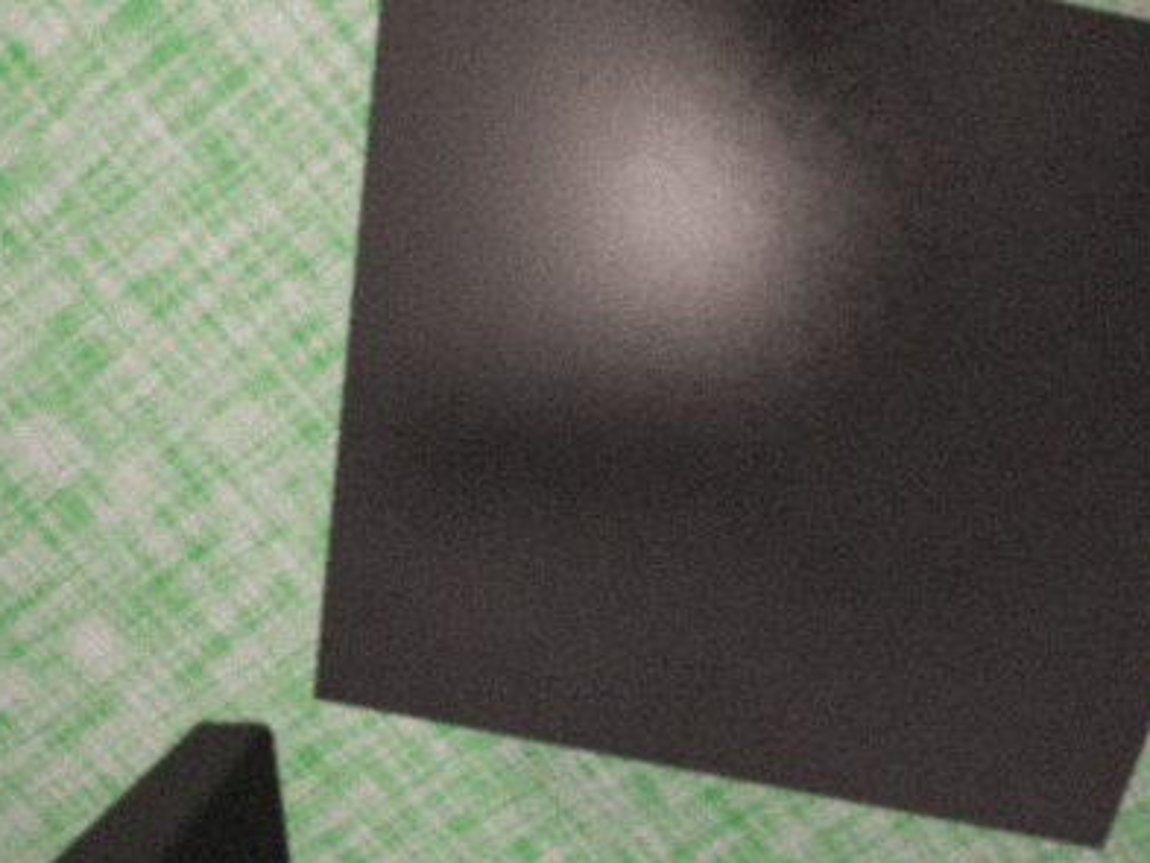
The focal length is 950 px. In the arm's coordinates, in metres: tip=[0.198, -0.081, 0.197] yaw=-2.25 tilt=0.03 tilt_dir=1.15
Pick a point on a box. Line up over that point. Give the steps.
Box: pixel (809, 355)
Spot straight below the gripper: (765, 406)
Offset right in the picture ≈ 0.011 m
Offset up in the picture ≈ 0.014 m
Picture right, in the arm's axes = (cos(yaw), sin(yaw)) = (cos(-2.25), sin(-2.25)) = (-0.628, -0.778)
Picture up, in the arm's axes = (-sin(yaw), cos(yaw)) = (0.778, -0.628)
Move = offset right · picture right + offset up · picture up = 0.011 · (-0.628, -0.778) + 0.014 · (0.778, -0.628) = (0.004, -0.017) m
Target = tip + move = (0.198, -0.081) + (0.004, -0.017) = (0.202, -0.098) m
Length of the move = √(0.004² + (-0.017)²) = 0.017 m
Lined up before the move (within 0.02 m)? 0.017 < 0.02, so yes
